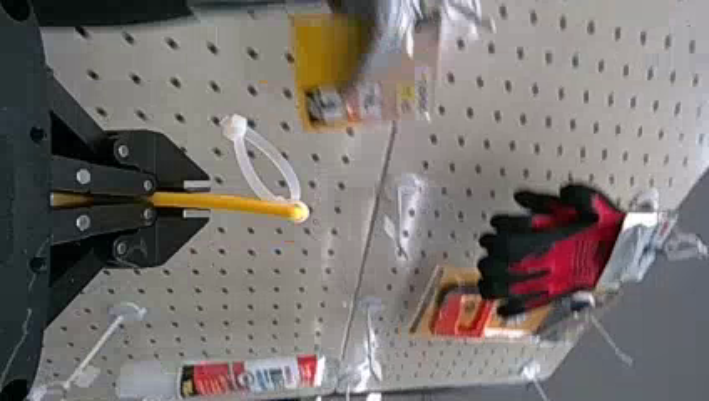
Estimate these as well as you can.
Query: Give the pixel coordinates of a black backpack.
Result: Can't see any black backpack
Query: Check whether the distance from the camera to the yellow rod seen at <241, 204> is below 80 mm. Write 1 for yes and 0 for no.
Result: 0
